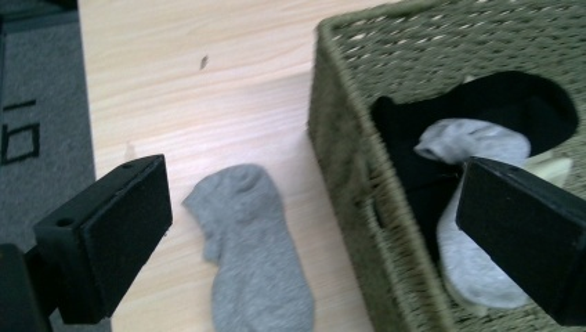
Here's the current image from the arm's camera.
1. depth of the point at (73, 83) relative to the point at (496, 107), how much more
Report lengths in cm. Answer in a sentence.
I'd say 78.1 cm.
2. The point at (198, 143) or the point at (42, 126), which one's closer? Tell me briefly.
The point at (198, 143), it seems.
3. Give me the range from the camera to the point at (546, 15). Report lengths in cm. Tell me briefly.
Somewhere near 21.4 cm.
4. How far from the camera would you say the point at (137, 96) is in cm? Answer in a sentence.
I'd estimate 28.2 cm.
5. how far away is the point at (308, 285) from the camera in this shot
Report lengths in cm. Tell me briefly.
23.3 cm.
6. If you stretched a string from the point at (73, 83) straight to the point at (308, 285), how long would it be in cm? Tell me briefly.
~117.5 cm
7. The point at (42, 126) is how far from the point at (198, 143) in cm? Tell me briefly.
About 103.6 cm apart.
